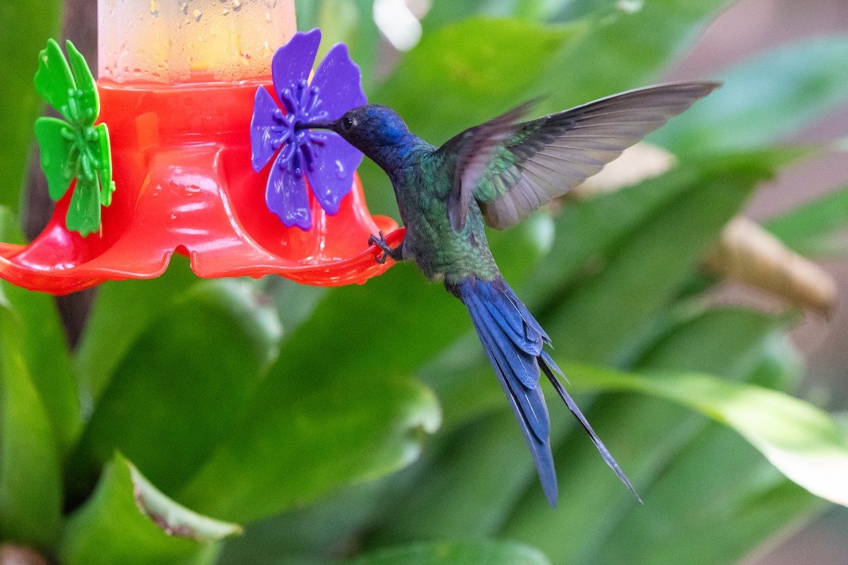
Going straight from the purple plastic flower at (306, 144) to the green plastic flower at (73, 137) covers 7.0 cm.
Measured from the camera, the green plastic flower at (73, 137) is 37.4 cm away.
In camera coordinates, the purple plastic flower at (306, 144) has a depth of 40.1 cm.
The segment joining the hummingbird at (501, 200) and the surface at (577, 443) has a length of 22.6 cm.
The distance from the camera to the hummingbird at (501, 200) comes out to 40.5 cm.
